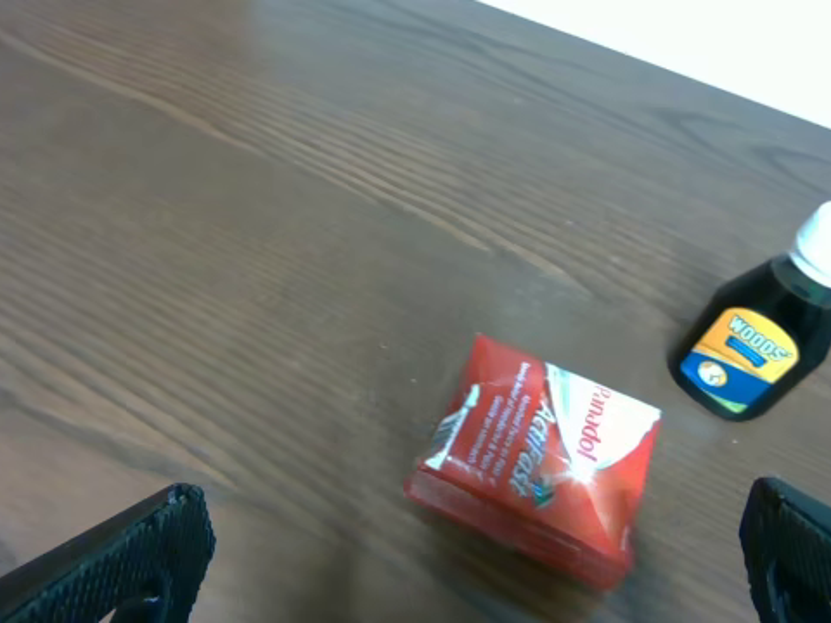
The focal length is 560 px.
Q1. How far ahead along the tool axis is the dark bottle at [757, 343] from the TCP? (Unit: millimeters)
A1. 140mm

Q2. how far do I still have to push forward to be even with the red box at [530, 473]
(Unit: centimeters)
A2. 8.7cm

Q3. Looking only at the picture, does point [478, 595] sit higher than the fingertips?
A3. no

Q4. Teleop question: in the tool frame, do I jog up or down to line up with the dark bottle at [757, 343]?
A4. down

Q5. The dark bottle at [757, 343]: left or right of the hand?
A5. right

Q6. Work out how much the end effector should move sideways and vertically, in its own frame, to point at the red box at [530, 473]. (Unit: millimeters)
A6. right 25mm, then down 70mm

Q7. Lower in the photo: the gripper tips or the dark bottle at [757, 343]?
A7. the gripper tips

